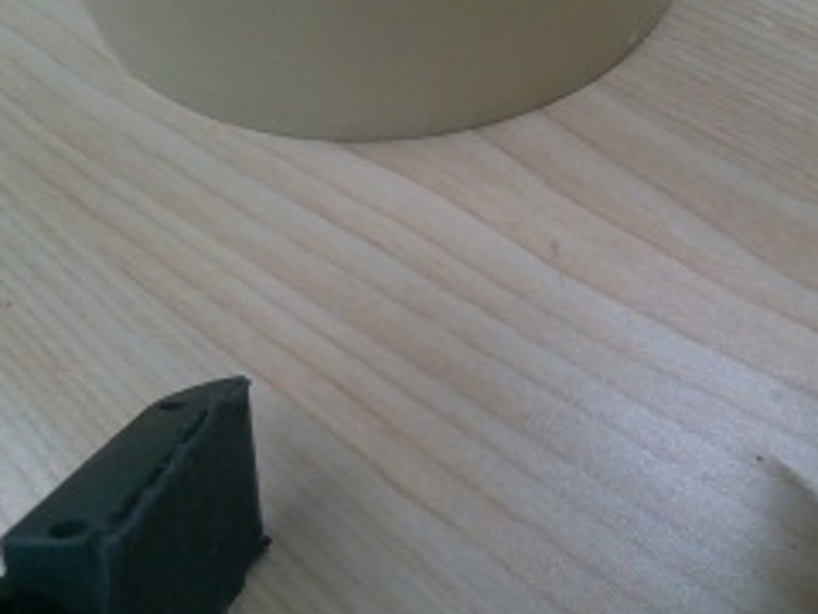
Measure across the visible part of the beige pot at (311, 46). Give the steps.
Actual span ~ 10.0 cm
Edges: (110, 46), (632, 46)
Span in the image = 632 - 110 = 522 px
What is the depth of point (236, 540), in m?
0.079
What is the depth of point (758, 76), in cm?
14.5
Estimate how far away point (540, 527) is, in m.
0.102
